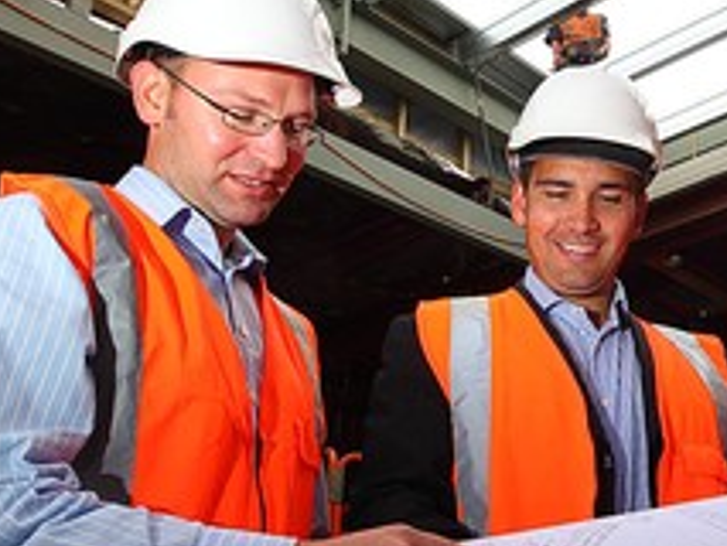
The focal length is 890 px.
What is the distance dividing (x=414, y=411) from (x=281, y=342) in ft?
1.04

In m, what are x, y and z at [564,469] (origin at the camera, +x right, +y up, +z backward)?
(0.36, -0.35, -1.53)

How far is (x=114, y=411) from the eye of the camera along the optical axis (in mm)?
1124

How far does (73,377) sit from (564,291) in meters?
1.05

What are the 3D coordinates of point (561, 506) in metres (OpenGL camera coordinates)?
(0.35, -0.41, -1.50)

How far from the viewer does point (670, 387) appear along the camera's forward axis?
1.72 meters

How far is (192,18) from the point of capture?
1538 mm

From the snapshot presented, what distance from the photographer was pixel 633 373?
5.71 ft

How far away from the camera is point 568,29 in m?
2.40

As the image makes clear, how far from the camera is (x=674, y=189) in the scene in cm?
398

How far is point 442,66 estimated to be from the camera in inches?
215

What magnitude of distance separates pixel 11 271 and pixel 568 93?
119cm

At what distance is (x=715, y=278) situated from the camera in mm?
4848

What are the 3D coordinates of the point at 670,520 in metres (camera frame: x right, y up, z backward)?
(0.30, -0.24, -0.82)

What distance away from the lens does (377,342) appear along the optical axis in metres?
5.32
